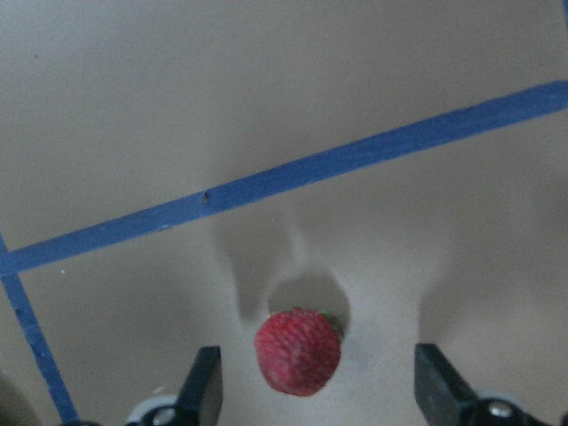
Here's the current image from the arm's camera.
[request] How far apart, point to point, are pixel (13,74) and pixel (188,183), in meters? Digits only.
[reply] 0.083
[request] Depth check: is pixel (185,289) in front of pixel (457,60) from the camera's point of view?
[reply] No
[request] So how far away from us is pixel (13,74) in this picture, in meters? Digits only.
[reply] 0.163
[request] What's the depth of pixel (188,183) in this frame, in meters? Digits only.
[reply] 0.160
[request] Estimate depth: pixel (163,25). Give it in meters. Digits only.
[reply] 0.149
